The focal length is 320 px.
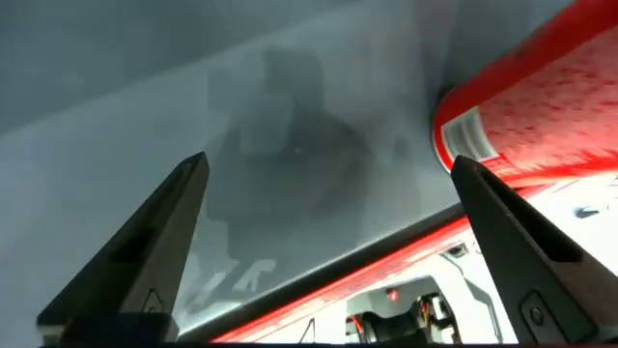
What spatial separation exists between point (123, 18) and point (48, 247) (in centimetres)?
12.6

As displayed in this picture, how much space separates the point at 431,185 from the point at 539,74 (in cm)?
7.5

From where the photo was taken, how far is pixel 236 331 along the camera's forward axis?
16.5cm

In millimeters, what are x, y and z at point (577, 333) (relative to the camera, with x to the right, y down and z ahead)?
(58, 32, 68)

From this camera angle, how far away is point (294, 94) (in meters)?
0.17

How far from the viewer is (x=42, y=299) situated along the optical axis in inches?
6.13

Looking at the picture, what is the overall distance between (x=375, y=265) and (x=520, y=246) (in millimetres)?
95

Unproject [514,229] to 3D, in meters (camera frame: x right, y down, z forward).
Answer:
(0.058, 0.013, 0.089)

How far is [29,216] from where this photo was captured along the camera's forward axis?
0.16 metres

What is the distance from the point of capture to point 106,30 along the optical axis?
6.63 inches

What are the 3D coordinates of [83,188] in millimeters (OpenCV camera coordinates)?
(-115, 2, 160)

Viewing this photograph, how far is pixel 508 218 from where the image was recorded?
9.1cm

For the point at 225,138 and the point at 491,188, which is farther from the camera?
the point at 225,138

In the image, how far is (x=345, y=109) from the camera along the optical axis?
0.17 m

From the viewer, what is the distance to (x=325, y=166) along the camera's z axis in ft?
0.55

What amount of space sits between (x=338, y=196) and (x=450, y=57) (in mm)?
104

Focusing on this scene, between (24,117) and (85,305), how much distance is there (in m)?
0.15

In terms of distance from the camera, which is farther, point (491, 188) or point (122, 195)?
point (122, 195)

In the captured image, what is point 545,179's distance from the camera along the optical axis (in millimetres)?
142

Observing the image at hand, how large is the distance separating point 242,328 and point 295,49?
6.01 inches
